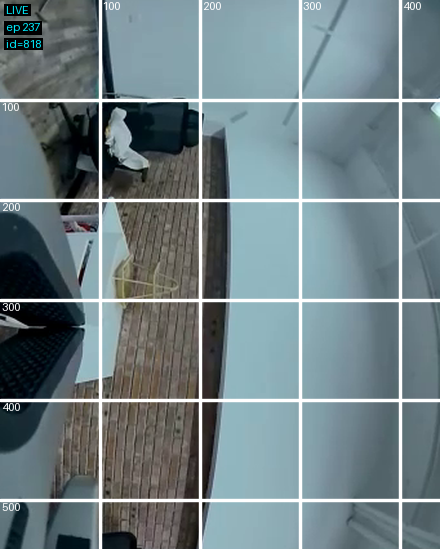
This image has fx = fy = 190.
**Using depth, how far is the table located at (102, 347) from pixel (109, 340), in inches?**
3.6

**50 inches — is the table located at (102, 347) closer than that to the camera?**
Yes.

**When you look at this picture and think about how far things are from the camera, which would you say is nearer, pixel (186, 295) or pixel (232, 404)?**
pixel (232, 404)

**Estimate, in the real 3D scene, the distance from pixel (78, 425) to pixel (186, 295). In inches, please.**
43.7

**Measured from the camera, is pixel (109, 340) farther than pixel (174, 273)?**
No.

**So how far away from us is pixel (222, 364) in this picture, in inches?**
41.8

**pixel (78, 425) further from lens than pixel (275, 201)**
No.

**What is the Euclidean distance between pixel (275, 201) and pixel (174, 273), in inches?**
43.9

